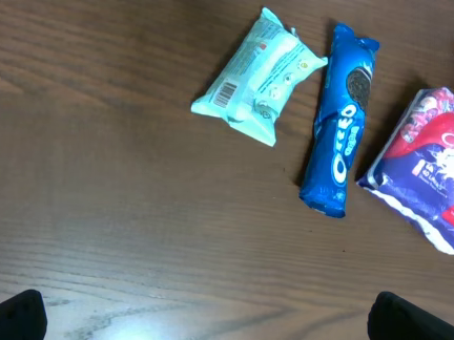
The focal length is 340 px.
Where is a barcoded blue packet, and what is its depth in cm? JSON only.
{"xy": [271, 63], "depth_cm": 31.3}
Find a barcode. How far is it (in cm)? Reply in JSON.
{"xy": [229, 87], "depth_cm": 30.9}
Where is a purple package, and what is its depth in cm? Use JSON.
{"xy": [439, 174], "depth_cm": 32.6}
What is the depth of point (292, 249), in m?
0.356
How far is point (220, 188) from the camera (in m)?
0.340
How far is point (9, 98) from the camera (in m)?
0.300
